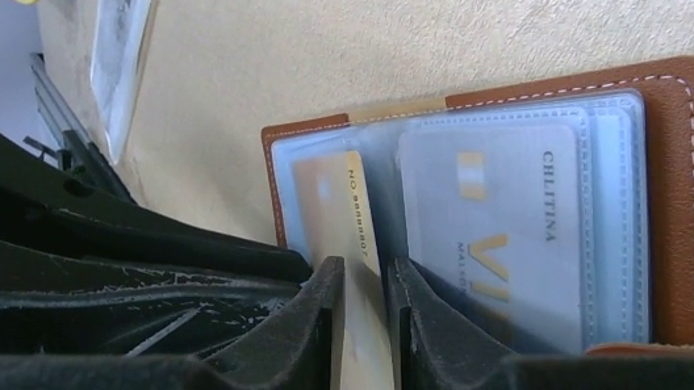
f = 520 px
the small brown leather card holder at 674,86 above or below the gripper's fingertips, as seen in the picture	Above.
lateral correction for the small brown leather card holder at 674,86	Right by 0.053 m.
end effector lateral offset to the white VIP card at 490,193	Right by 0.027 m.
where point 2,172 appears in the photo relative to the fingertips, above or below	Above.
